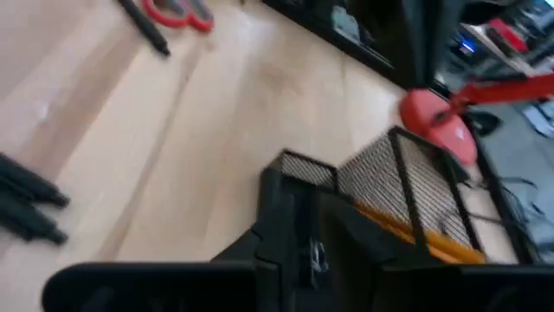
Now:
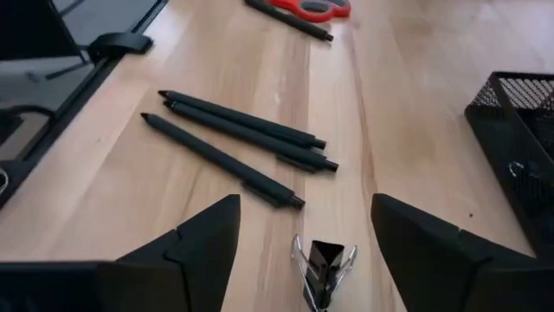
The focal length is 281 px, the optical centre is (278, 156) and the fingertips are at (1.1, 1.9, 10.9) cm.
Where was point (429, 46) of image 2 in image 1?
[271, 104]
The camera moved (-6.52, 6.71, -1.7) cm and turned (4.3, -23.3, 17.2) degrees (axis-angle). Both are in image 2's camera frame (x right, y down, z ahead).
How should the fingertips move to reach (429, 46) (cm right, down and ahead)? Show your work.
Match in image 1: (271, 104)
Lens distortion: small
Without the rotation = (271, 104) rotated by (-4.3, 23.3, -17.2) degrees = (375, 110)
Shift in y = 110 − 46 = 64 px
Pixels from centre = 110 − 156 = -46 px
Depth = (focal length × move down − pixels from centre × move ahead) ÷ shift = (281 × 6.71 − (-46) × (-1.7)) ÷ 64 = (1885.51 − 78.2) ÷ 64 = 1807.31 ÷ 64 = 28.2 cm
Right of the camera ≈ 15.4 cm
Down from the camera ≈ -11.2 cm
Offset = (right, down, depth) − fingertips = (15.4, -11.2, 28.2) − (1.1, 1.9, 10.9) = (14.3, -13.1, 17.3) cm
Is that point where the fingertips would close? no
